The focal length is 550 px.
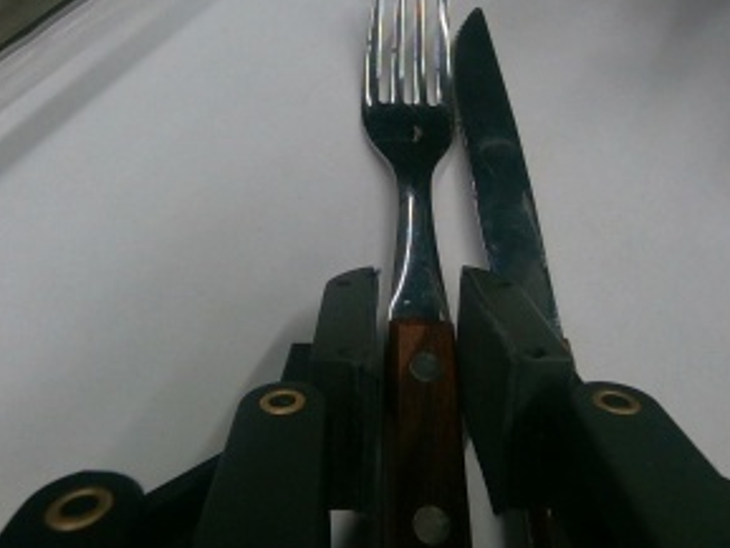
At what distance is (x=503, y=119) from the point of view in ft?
0.450

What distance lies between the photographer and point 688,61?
16.1 centimetres

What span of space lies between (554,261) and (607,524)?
78 mm

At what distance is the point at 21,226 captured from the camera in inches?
4.84

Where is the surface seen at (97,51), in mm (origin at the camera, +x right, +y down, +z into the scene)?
(-73, -61, 151)

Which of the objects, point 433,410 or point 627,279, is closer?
point 433,410

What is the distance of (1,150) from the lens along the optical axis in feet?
0.436

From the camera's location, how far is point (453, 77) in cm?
14.3

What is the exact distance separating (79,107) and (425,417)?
0.120 metres

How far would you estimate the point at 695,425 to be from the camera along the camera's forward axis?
0.107 metres

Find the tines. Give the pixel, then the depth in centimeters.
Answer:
(407, 41), 15.1 centimeters

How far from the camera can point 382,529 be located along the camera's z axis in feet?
0.259

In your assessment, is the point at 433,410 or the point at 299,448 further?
the point at 433,410

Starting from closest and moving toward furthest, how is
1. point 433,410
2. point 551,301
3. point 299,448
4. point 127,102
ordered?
point 299,448 < point 433,410 < point 551,301 < point 127,102

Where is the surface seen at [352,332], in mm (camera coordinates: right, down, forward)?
(-2, 8, 78)

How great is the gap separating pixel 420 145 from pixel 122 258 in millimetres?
74

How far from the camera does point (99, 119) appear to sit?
0.456ft

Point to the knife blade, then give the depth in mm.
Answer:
[496, 178], 129 mm

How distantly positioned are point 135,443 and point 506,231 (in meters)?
0.087
